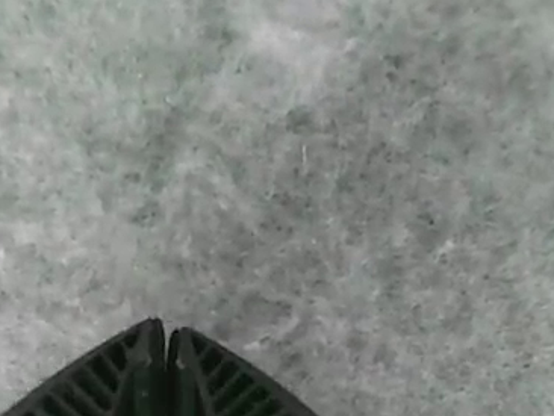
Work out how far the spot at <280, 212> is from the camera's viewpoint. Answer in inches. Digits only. 5.3
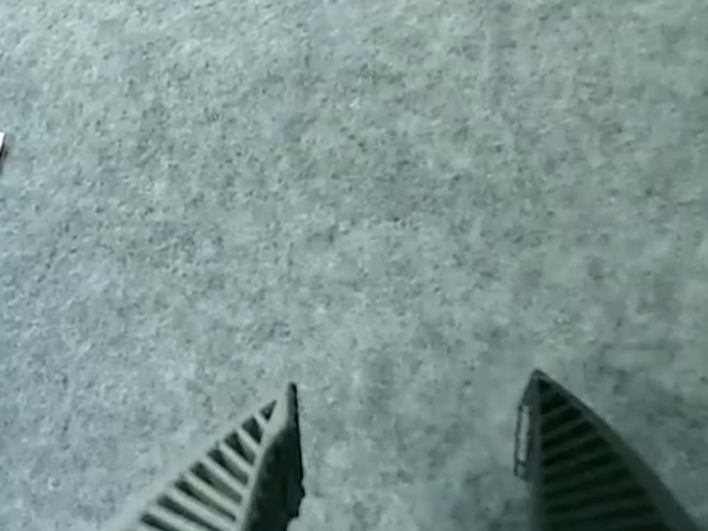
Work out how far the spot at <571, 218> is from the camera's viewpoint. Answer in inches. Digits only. 6.1
